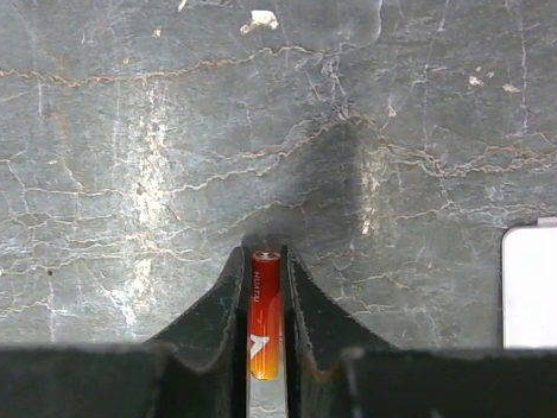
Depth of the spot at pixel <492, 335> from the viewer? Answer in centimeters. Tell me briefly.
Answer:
15.7 cm from the camera.
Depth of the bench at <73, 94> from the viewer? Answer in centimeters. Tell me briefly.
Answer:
14.2 cm from the camera.
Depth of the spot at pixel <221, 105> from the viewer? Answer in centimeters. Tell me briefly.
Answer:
14.1 cm from the camera.
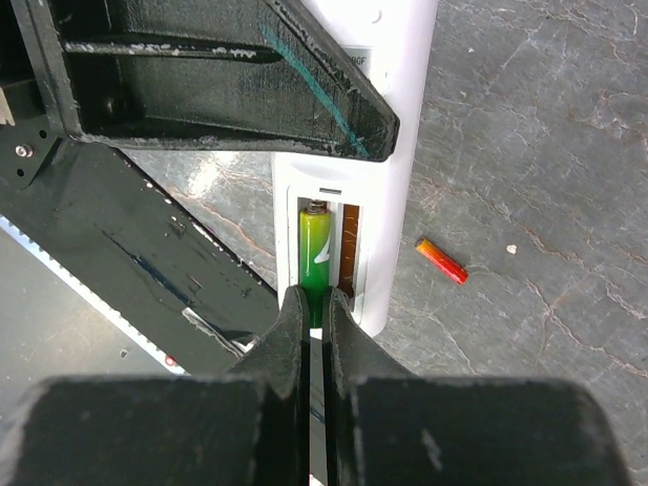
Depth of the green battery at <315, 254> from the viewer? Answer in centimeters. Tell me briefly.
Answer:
13.5 cm from the camera.
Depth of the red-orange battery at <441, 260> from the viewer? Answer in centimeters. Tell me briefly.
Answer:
29.1 cm from the camera.
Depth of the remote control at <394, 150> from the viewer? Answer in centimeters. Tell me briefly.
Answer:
10.8 cm from the camera.
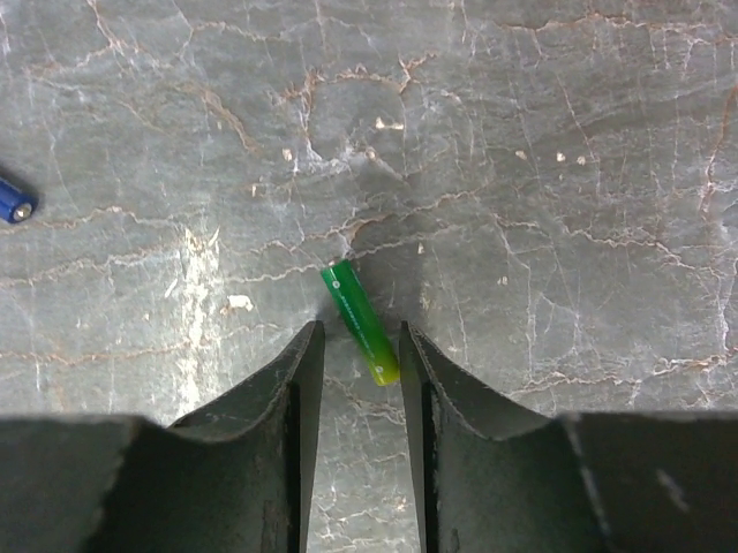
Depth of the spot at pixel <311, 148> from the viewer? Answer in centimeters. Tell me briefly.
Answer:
14.6 cm from the camera.
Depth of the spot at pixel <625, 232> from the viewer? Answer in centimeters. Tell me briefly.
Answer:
15.3 cm from the camera.
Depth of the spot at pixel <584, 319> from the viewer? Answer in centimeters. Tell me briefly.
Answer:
15.6 cm from the camera.
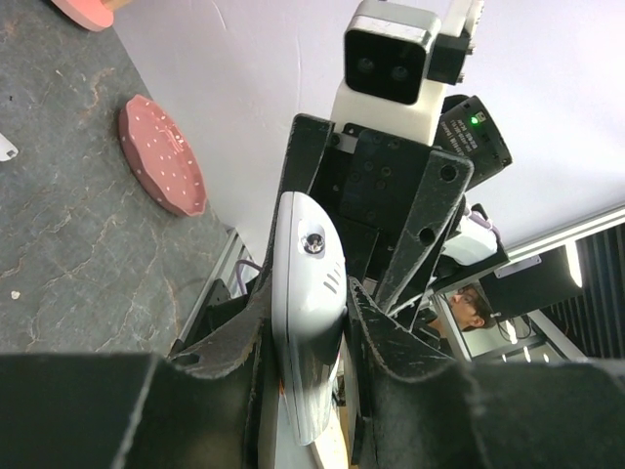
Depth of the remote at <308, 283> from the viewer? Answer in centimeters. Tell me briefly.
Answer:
9.8 cm from the camera.
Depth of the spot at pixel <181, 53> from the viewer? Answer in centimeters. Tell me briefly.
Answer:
67.1 cm from the camera.
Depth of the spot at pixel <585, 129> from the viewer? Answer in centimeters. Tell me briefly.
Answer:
74.6 cm from the camera.
